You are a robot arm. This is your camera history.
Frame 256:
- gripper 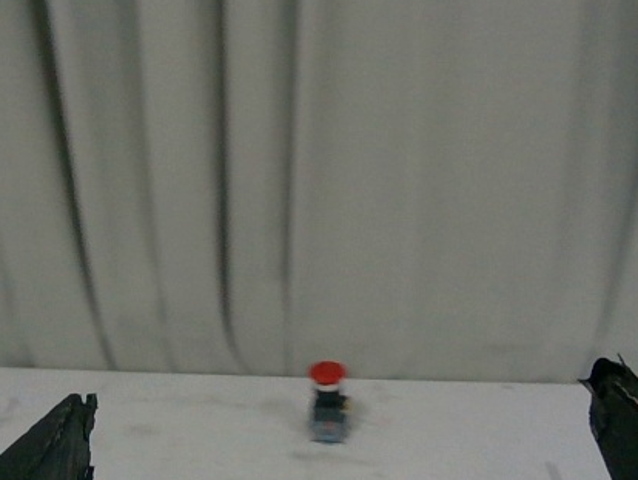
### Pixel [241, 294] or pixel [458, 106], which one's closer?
pixel [458, 106]

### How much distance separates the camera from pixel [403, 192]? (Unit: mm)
621 mm

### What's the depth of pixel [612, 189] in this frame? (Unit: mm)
614 mm

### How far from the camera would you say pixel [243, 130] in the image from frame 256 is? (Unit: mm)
605 mm

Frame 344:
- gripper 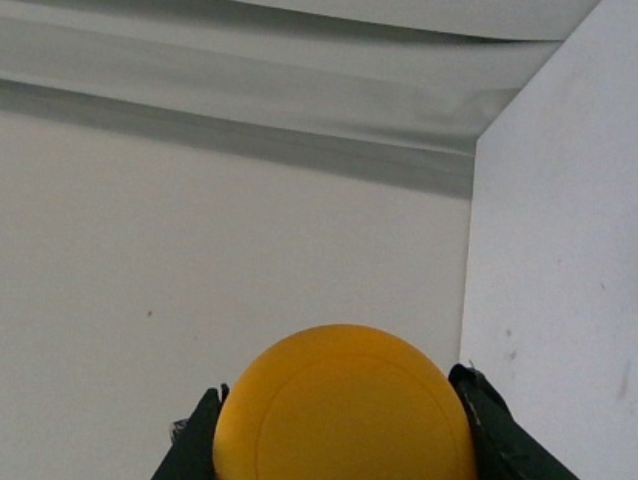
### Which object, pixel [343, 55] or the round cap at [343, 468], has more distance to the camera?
pixel [343, 55]

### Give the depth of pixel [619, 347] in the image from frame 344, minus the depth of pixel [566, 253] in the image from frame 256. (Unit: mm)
-134 mm

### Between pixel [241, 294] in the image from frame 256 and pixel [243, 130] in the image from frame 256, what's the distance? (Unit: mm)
184 mm

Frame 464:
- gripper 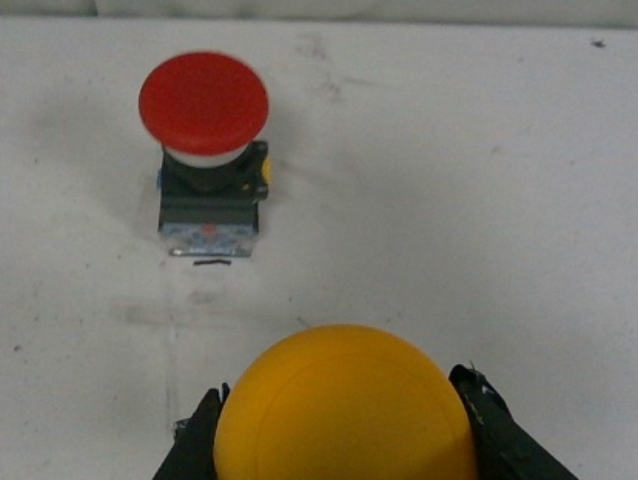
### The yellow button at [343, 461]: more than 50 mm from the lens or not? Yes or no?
yes

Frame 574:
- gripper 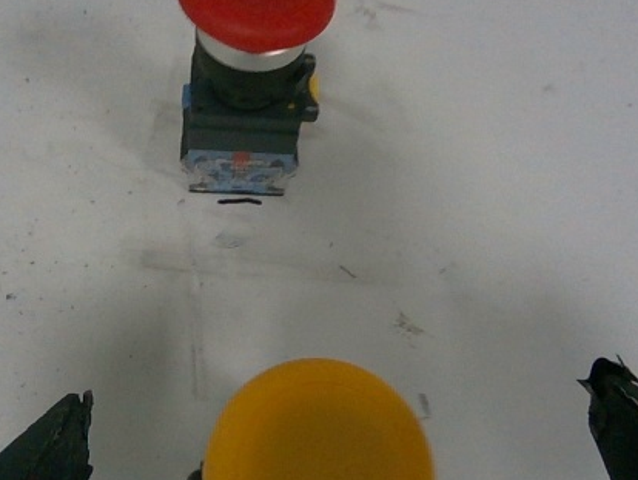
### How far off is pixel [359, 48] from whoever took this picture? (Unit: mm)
245 mm

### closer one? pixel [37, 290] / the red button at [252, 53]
the red button at [252, 53]

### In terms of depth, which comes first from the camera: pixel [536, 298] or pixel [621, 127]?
pixel [536, 298]

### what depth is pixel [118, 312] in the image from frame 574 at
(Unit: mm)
180 mm

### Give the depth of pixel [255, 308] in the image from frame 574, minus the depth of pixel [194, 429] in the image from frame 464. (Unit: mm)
105 mm

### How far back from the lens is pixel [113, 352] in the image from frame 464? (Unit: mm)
214 mm

